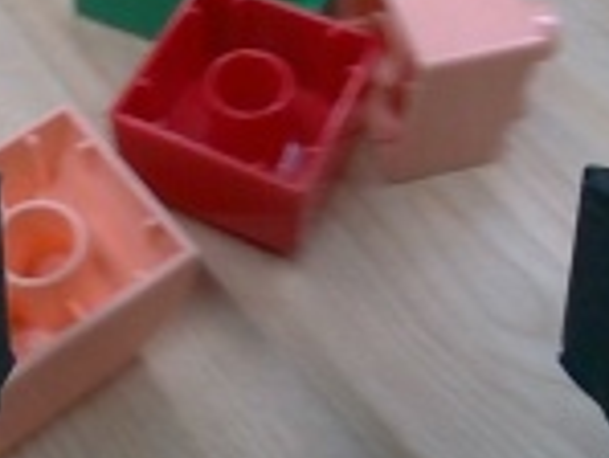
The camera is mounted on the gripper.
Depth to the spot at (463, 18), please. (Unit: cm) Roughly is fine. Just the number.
13
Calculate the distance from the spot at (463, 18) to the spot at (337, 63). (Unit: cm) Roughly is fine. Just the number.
2
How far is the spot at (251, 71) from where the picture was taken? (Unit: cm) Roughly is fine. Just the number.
14
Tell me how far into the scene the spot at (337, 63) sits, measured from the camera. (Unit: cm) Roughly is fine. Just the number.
14
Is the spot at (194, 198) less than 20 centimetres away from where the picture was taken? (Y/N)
Y
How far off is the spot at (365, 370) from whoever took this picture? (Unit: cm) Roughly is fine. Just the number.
14
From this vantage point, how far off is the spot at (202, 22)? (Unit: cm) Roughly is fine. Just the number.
14
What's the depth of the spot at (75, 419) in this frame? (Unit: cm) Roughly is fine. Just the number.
13
